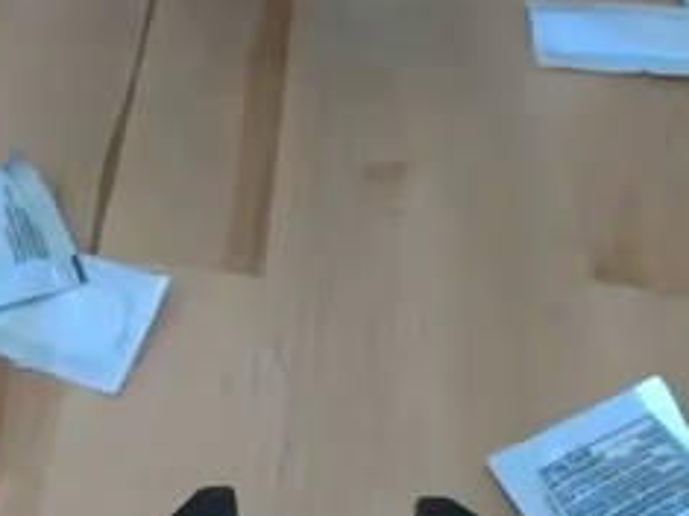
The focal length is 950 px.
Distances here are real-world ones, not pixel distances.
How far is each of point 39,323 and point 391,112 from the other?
4.93 inches

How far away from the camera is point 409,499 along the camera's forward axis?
0.698 ft

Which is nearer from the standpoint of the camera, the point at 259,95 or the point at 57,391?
the point at 57,391

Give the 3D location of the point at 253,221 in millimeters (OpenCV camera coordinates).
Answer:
(-25, -9, 257)

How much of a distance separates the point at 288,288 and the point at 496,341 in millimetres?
55

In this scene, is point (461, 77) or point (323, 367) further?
point (461, 77)

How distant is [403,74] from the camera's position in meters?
0.304

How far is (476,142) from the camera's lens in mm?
290

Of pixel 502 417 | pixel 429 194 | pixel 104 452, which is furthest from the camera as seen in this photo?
pixel 429 194

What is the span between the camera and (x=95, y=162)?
0.261 m

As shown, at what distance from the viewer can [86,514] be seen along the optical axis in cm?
19.7

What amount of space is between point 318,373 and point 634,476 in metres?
0.078

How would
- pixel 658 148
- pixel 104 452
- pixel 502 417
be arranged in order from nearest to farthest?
pixel 104 452 → pixel 502 417 → pixel 658 148

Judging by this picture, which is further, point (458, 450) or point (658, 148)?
point (658, 148)

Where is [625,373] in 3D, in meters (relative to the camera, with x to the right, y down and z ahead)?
(0.070, 0.030, 0.245)

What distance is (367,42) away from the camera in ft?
1.020

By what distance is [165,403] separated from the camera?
218mm

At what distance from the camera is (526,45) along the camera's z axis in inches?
12.70

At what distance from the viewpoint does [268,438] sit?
0.216 m

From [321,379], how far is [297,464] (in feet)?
0.078

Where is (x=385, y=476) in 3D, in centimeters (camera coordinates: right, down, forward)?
(0.9, 5.0, 21.5)

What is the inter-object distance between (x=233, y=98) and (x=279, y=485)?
12.5 centimetres

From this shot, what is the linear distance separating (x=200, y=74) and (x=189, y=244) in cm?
6.6
